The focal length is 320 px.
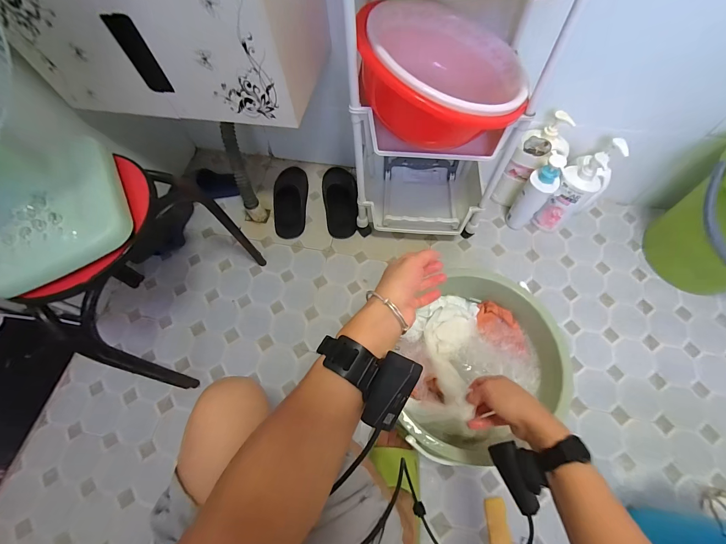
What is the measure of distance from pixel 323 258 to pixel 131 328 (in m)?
0.56

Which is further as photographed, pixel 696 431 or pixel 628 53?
pixel 628 53

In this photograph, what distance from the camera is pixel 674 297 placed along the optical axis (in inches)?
34.11

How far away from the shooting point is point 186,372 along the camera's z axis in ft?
2.72

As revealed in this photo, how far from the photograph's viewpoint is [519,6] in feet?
1.98

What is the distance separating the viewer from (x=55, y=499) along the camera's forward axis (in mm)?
694

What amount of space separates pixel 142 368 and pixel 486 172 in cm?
94.1

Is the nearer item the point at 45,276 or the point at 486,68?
the point at 45,276

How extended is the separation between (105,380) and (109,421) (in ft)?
0.33

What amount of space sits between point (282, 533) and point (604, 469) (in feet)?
2.58

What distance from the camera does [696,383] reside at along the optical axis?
77.4 cm

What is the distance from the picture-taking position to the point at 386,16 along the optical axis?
60.8 cm

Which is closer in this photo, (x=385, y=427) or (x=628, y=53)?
(x=385, y=427)

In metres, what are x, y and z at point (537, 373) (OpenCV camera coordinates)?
(0.318, 0.185, 0.584)

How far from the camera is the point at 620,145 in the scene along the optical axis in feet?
2.48

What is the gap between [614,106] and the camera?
97.7cm

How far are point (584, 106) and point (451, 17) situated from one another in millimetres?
654

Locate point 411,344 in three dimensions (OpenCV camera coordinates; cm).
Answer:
(9.6, 14.3, 63.1)

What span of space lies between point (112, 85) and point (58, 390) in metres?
0.73

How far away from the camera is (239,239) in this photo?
79.7 cm

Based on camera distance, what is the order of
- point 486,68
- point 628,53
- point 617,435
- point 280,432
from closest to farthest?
point 280,432
point 486,68
point 617,435
point 628,53

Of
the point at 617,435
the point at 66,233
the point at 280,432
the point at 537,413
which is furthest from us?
the point at 617,435

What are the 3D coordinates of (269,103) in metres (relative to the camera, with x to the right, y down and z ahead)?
(-0.176, -0.317, 0.600)
